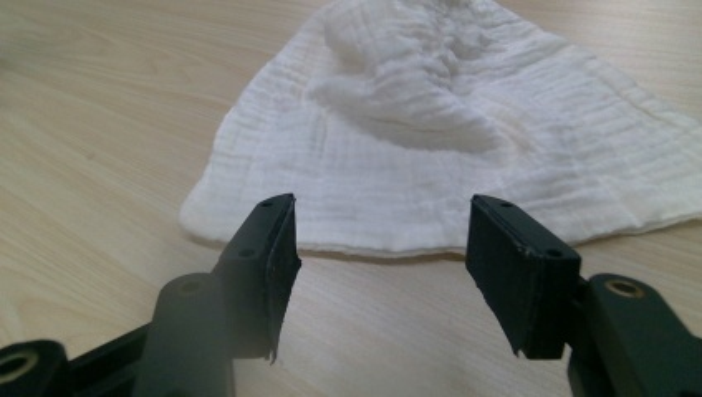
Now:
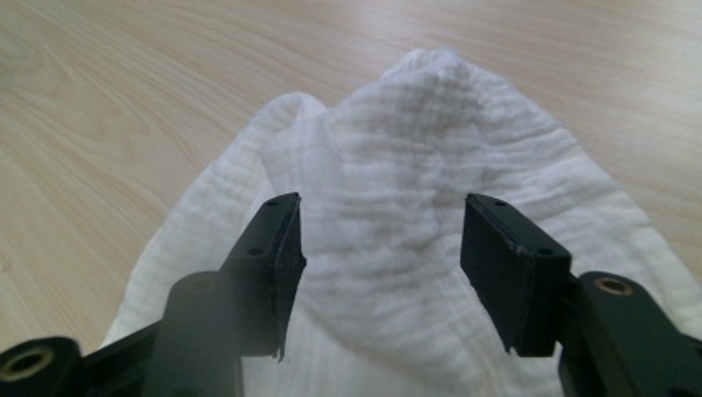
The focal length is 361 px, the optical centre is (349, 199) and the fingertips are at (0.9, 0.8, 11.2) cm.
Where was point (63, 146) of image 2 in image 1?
[121, 81]
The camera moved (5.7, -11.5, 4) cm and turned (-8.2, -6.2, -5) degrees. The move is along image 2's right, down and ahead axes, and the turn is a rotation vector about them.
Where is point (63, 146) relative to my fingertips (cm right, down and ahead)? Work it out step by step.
Same point in image 1: (121, 81)
Lens distortion: small
With the camera's turn undone = (121, 81) rotated by (8.2, 6.2, 5) degrees = (174, 11)
Parallax in y = 11 − 146 = -135 px
Pixels from centre = 11 − 199 = -188 px
Depth = (focal length × move down − pixels from centre × move ahead) ÷ parallax = (361 × (-11.5) − (-188) × 4) ÷ (-135) = (-4151.5 − (-752)) ÷ (-135) = -3399.5 ÷ (-135) = 25.2 cm
Right of the camera ≈ -20.2 cm
Down from the camera ≈ -3.8 cm
Offset = (right, down, depth) − fingertips = (-20.2, -3.8, 25.2) − (0.9, 0.8, 11.2) = (-21.1, -4.6, 14.0) cm
Would closing now pinch that exact spot? no
